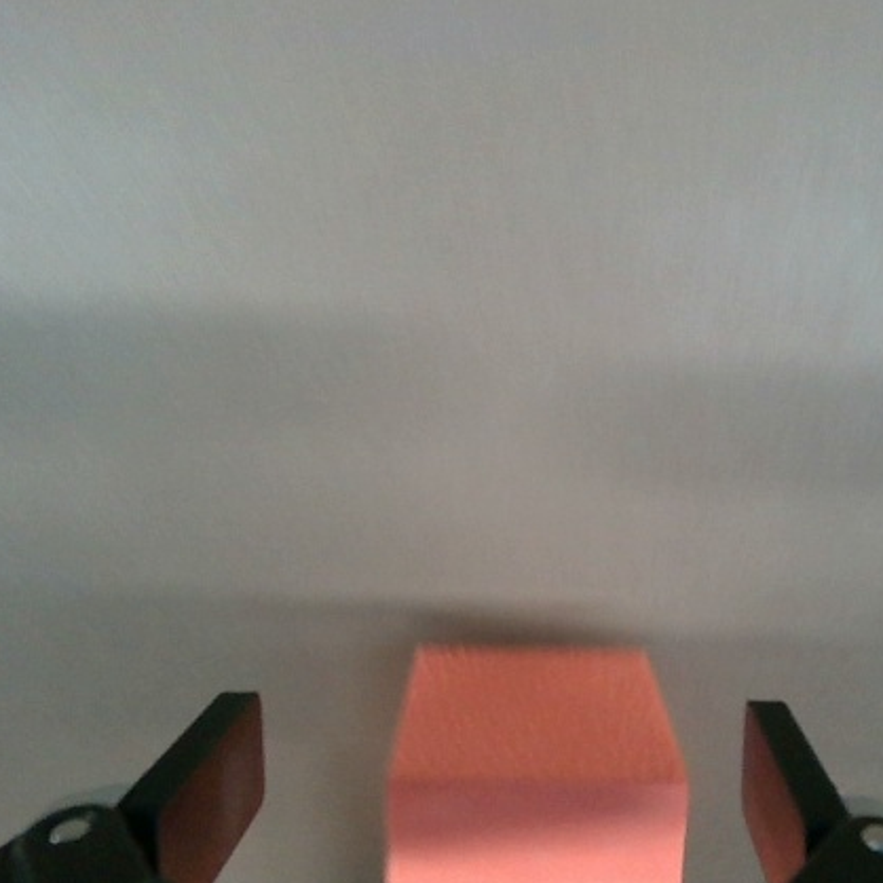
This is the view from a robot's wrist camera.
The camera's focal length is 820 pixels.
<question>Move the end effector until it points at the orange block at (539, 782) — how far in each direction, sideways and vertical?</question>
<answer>right 7 mm, then down 2 mm</answer>
